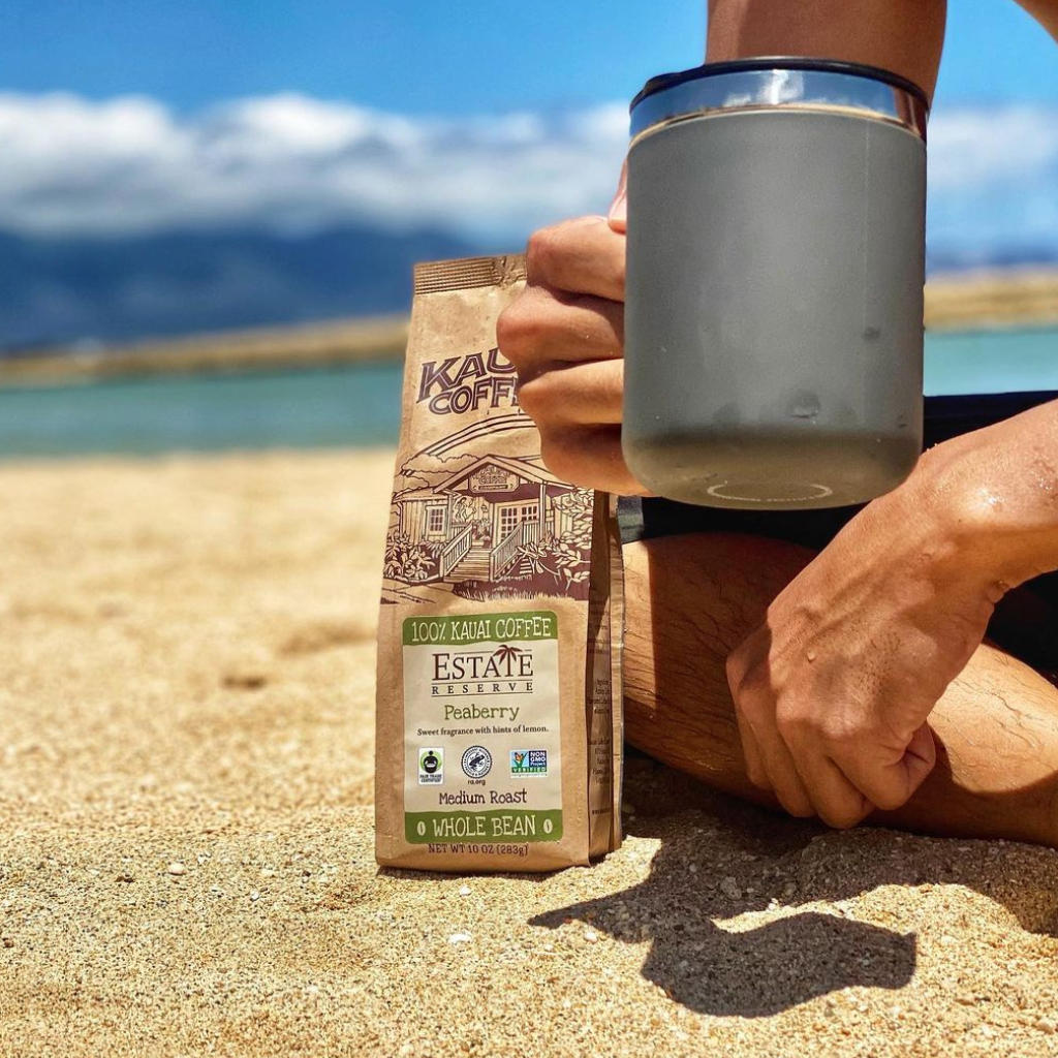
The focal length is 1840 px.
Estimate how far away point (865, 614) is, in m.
0.625
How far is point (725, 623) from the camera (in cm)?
78.3
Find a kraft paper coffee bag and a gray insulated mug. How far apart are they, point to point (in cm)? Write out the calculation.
Kraft paper coffee bag: at (490, 613), depth ≈ 74.2 cm
Gray insulated mug: at (776, 283), depth ≈ 49.7 cm
Gap in the image plane ≈ 12.9 cm
Depth gap = 74.2 - 49.7 = 24.5 cm
Straight-line distance = √(gap in the image plane² + depth gap²) = √(12.9² + 24.5²) = 27.7 cm
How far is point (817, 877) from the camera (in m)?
0.687
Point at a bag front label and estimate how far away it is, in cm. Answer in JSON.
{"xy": [481, 732], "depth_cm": 73.7}
